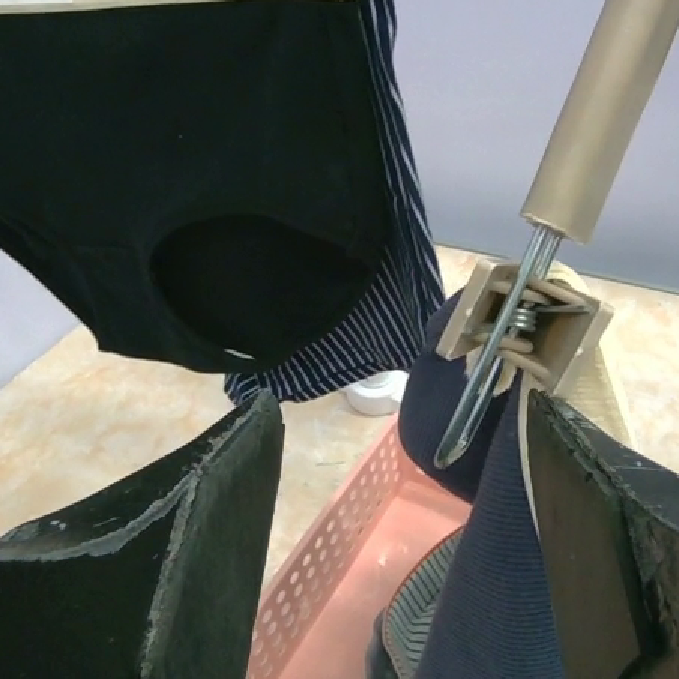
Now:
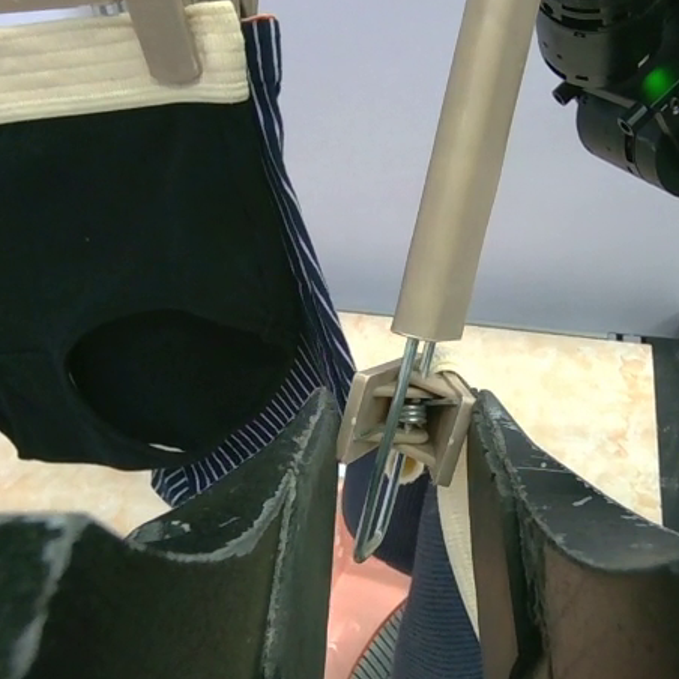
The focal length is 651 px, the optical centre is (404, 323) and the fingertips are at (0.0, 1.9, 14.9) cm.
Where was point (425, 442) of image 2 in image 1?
[531, 352]
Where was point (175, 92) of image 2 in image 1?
out of view
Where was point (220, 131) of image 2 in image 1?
[325, 29]
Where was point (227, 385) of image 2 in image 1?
[306, 297]
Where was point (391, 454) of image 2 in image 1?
[492, 359]
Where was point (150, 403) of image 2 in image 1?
[229, 308]
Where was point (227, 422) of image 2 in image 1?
[302, 334]
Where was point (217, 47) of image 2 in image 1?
out of view
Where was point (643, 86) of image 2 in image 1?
out of view
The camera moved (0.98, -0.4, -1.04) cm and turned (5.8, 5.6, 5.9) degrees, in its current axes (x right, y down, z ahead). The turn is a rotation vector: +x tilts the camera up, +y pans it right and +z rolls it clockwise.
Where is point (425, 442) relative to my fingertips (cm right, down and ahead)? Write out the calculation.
In image 1: (531, 352)
Lens distortion: small
With the camera's turn undone = (531, 352) rotated by (-5.8, -5.6, -5.9) degrees = (473, 408)
Shift in x = 473 - 425 = 48 px
Pixels from centre = 473 - 404 = 69 px
Depth = (focal length * move right - pixels from centre * move ahead) / shift = (651 * 0.98 - 69 * (-1.04)) / 48 = (637.98 - (-71.76)) / 48 = 709.74 / 48 = 14.8 cm
Right of the camera = (x - centre x) * depth / focal length = (425 - 404) * 14.8 / 651 = 0.5 cm
Down from the camera = (y - centre y) * depth / focal length = (442 - 323) * 14.8 / 651 = 2.7 cm
From the fingertips = (right, down, depth) - fingertips = (0.5, 2.7, 14.8) - (0.0, 1.9, 14.9) = (0.5, 0.8, -0.1) cm
Is that point where the fingertips would close? yes
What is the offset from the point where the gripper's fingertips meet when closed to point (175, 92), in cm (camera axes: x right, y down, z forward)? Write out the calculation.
In image 1: out of view, so can't triangulate
Depth ~ 24.8 cm
Right of the camera = (x - centre x) * depth / focal length = (175 - 404) * 24.8 / 651 = -8.7 cm
Down from the camera = (y - centre y) * depth / focal length = (92 - 323) * 24.8 / 651 = -8.8 cm
From the fingertips = (right, down, depth) - fingertips = (-8.7, -8.8, 24.8) - (0.0, 1.9, 14.9) = (-8.7, -10.7, 9.9) cm
Is that point where the fingertips would close? no
